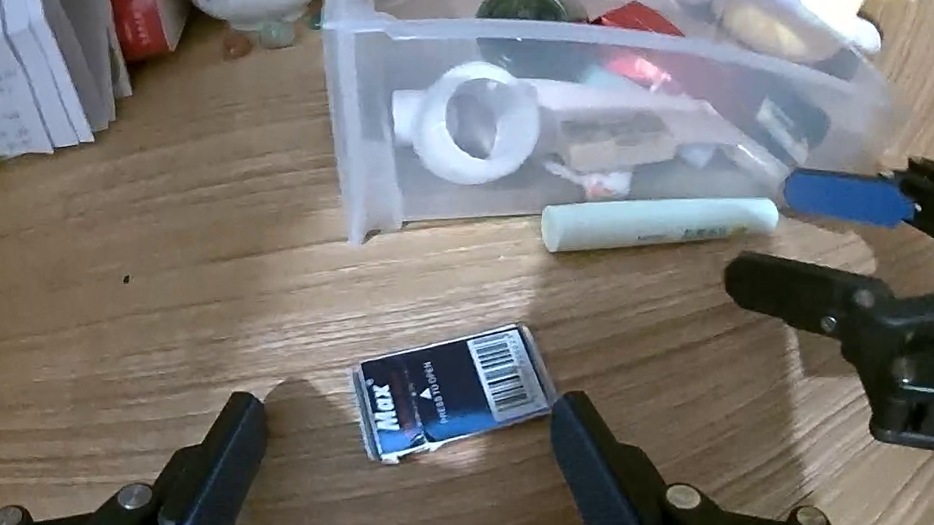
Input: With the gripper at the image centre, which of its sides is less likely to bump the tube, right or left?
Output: Left
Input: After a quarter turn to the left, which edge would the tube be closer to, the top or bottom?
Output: Top
